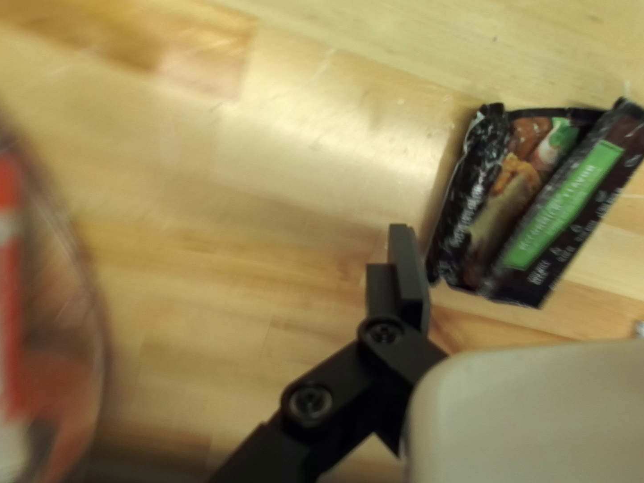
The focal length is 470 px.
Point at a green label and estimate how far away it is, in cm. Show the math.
Pixel: (563, 207)
Opposite edges: (511, 267), (615, 145)
Size in pixels = √((615 − 511)² + (267 − 145)²) = 160 px
Physical size ≈ 6.7 cm
Distance from the camera = focal length × physical size ÷ size in pixels = 470 × 6.7 ÷ 160 = 19.7 cm
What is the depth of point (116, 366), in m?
0.270
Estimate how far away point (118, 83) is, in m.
0.192
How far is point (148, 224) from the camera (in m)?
0.224
